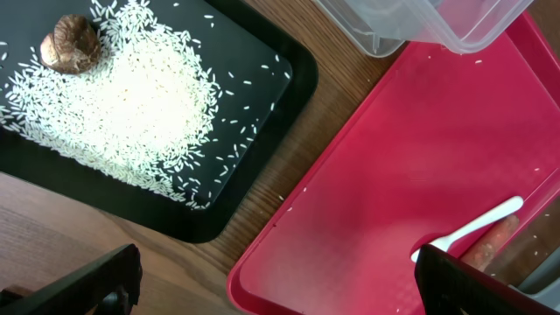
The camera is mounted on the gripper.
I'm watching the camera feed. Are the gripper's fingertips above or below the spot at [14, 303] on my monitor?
above

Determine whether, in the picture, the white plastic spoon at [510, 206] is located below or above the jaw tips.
above

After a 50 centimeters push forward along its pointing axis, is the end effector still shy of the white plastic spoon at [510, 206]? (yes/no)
no

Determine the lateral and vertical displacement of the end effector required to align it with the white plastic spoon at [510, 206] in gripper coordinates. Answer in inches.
right: 11.5 and down: 5.5

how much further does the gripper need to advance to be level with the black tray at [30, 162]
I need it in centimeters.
12.4

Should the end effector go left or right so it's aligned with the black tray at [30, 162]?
left

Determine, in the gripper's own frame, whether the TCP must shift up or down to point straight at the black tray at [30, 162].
down

